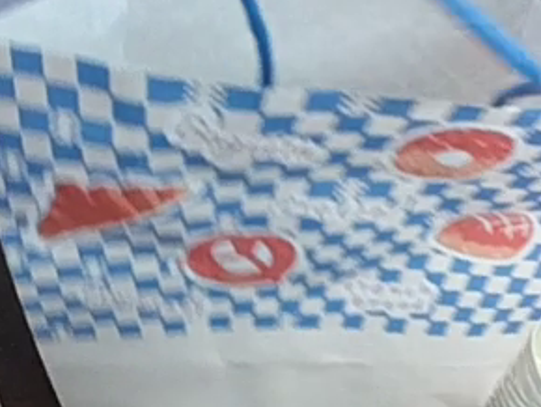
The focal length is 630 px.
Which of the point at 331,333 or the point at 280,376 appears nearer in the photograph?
the point at 331,333

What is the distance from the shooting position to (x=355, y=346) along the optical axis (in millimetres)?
314

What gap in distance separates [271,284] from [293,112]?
0.314 feet

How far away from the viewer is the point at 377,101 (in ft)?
0.651

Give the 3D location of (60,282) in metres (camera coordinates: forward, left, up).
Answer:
(0.268, 0.093, -0.033)

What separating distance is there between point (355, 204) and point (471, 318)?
0.355 feet

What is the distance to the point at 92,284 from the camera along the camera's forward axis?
26.9 cm

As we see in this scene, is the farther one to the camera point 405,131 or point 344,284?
point 344,284

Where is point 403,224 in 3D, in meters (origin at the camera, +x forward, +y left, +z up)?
(0.248, -0.053, -0.008)

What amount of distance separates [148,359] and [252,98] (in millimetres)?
173

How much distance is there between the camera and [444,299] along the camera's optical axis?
0.287m

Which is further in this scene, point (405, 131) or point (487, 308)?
point (487, 308)

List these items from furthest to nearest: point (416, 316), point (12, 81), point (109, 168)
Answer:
point (416, 316), point (109, 168), point (12, 81)

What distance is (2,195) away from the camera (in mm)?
230

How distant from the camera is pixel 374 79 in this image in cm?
31.0

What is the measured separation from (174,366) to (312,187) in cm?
14.6

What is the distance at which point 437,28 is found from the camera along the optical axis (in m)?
0.294

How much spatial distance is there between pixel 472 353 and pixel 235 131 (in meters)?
0.201

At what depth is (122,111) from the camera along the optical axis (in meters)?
0.203

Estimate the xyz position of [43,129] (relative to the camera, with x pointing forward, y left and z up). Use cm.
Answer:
(20.8, 7.8, 2.7)

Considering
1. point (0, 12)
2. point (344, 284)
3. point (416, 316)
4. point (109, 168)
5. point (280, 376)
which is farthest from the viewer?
point (0, 12)

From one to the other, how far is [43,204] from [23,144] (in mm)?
30

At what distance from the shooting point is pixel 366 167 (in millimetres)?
223
